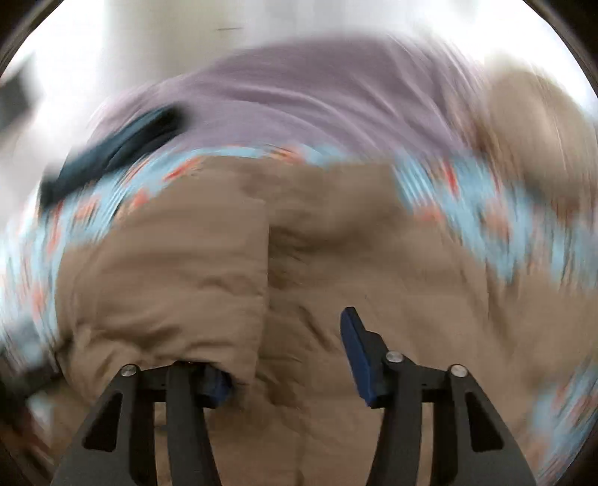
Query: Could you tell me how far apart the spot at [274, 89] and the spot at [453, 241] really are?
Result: 617 mm
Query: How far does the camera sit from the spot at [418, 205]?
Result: 308 mm
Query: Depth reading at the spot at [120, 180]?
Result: 381 mm
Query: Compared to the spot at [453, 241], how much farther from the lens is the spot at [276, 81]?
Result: 303 mm
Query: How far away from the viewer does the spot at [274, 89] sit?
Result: 544 mm
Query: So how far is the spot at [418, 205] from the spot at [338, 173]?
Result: 147 mm
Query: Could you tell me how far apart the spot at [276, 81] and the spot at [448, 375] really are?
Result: 756 mm
